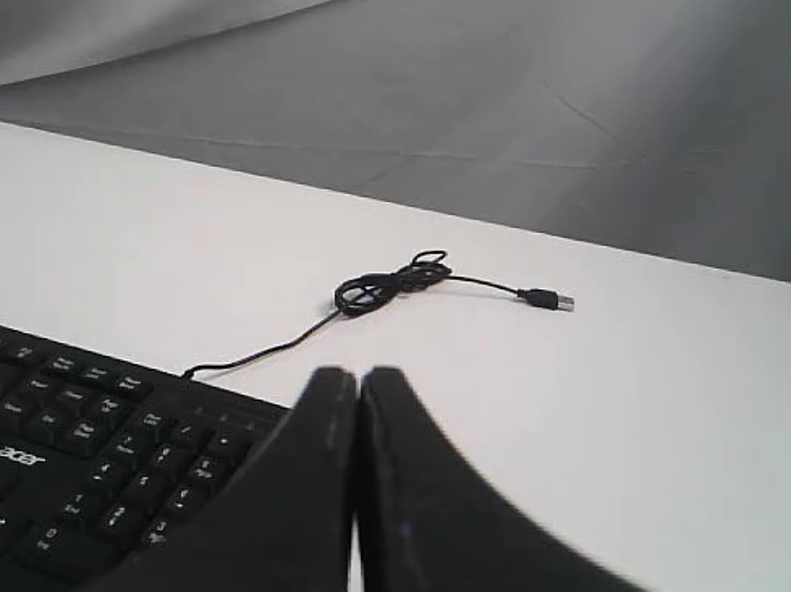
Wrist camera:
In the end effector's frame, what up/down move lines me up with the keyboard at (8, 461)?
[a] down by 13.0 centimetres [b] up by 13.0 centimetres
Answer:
a
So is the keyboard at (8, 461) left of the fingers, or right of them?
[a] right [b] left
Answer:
b
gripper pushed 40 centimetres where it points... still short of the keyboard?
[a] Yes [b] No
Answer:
b
